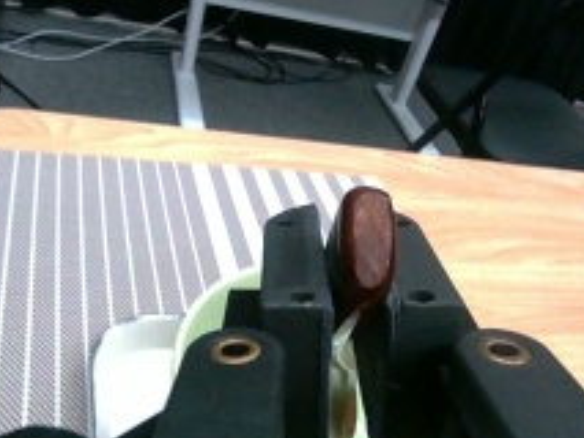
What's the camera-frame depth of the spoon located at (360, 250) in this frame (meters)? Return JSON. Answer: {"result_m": 0.083}
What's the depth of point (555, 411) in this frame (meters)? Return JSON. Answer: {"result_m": 0.061}
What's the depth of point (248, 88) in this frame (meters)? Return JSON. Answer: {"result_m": 1.888}
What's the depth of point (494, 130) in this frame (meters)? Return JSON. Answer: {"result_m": 1.069}
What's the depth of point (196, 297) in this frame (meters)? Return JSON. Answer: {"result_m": 0.325}
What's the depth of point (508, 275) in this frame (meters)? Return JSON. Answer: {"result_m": 0.423}
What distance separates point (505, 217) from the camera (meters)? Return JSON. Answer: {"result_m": 0.489}
